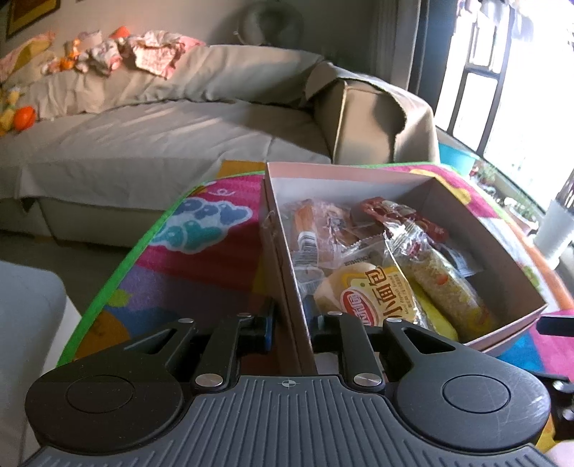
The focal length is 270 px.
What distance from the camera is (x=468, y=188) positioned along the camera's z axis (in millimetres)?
449

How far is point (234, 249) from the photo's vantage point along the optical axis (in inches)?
9.35

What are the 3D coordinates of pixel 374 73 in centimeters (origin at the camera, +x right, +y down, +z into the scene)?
(36.4, -70.6, 95.9)

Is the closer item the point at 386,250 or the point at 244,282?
the point at 386,250

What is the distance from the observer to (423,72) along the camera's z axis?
0.824 metres

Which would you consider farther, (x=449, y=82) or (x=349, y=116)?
(x=449, y=82)

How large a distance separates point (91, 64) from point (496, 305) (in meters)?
1.666

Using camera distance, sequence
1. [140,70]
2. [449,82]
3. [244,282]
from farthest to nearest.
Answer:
[449,82], [140,70], [244,282]

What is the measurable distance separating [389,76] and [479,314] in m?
1.042

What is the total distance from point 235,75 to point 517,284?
1234 mm

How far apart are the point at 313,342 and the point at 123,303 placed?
0.486 feet

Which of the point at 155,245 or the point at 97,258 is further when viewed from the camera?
the point at 97,258

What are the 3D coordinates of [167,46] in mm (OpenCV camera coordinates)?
(-560, -879, 913)

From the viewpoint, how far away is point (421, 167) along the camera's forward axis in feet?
1.607

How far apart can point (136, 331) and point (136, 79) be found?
1326 mm

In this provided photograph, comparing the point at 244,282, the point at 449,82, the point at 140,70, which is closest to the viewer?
the point at 244,282

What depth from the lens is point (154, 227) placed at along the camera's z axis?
0.797 ft

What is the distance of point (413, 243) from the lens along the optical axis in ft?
0.656

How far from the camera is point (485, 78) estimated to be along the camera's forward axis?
6.546ft

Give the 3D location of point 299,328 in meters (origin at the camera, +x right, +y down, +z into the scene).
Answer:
(0.004, 0.038, 0.110)

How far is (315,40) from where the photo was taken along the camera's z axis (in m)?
1.073

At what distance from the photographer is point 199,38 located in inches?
41.82

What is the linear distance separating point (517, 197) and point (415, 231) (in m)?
2.450
